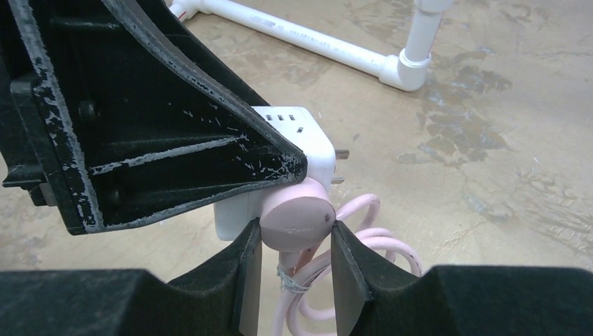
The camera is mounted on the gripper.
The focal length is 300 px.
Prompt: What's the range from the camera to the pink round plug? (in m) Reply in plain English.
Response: 0.132m, roughly.

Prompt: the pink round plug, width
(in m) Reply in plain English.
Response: Looks like 0.033m.

